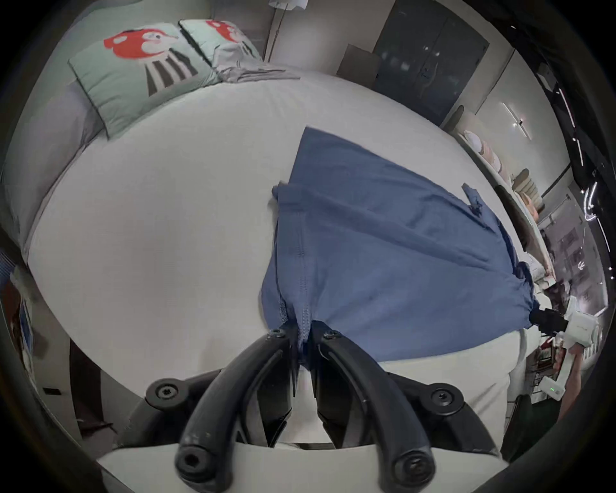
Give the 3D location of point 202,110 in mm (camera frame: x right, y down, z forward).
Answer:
(-223, -286, 270)

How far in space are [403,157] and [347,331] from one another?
378mm

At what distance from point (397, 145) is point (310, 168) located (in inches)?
11.64

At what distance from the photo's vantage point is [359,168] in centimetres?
25.3

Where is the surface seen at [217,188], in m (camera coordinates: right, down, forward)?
(-0.102, -0.065, 0.183)

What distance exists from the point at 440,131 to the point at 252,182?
1.398 m

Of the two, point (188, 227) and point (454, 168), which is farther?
point (454, 168)

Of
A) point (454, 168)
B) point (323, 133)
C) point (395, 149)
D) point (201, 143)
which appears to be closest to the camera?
point (201, 143)

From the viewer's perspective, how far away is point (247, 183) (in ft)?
0.645

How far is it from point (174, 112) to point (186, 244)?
14.15 inches

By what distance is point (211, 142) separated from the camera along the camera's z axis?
21.9 cm

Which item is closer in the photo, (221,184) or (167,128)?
(221,184)

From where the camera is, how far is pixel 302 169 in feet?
0.748

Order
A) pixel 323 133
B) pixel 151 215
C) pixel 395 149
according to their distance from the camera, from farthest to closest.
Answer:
pixel 395 149, pixel 323 133, pixel 151 215

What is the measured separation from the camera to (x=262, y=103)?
12.85 inches

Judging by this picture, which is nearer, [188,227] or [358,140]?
[188,227]

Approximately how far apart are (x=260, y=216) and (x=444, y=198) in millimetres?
339

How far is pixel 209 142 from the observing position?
21.9 cm

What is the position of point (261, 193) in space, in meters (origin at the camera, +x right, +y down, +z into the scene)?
(-0.053, -0.059, 0.195)

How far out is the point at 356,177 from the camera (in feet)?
0.790

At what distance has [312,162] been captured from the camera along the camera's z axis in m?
0.236

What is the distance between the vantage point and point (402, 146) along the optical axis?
37.9 cm

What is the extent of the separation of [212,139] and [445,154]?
2.537ft
